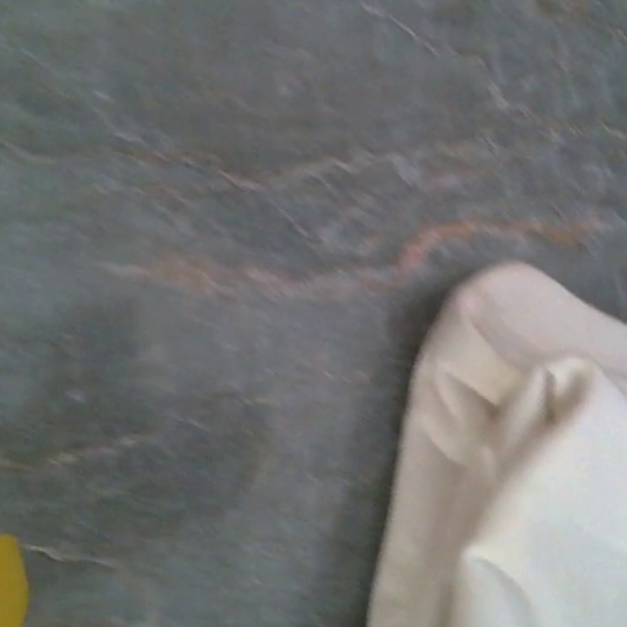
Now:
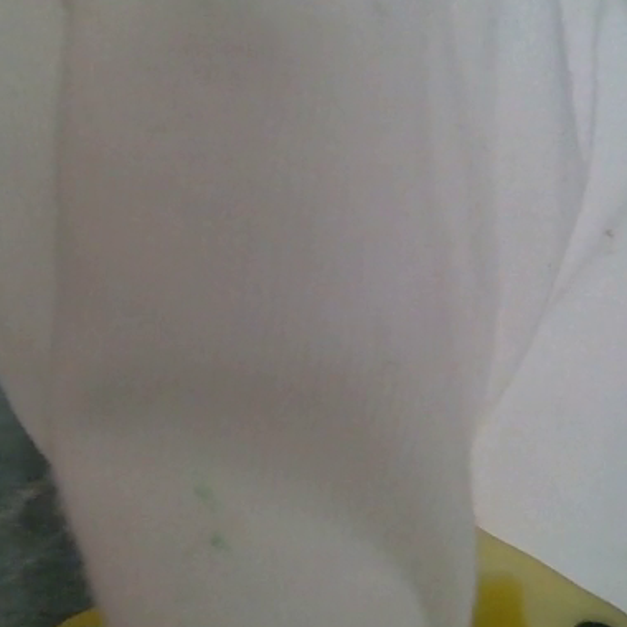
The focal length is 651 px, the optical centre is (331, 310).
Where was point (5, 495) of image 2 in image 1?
[112, 436]
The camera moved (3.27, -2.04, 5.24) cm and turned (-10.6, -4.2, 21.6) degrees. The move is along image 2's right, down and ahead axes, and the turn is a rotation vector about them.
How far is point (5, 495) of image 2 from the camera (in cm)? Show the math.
Same point in image 1: (112, 436)
Lens distortion: small
With the camera's turn undone = (112, 436) rotated by (10.6, 4.2, -21.6) degrees = (205, 375)
Parallax in x = 205 - 5 = 200 px
Pixels from centre = 205 - 331 = -126 px
Depth = (focal length * move right - pixels from centre * move ahead) / parallax = (651 * 3.27 - (-126) * 5.24) / 200 = (2128.77 - (-660.24)) / 200 = 2789.01 / 200 = 13.9 cm
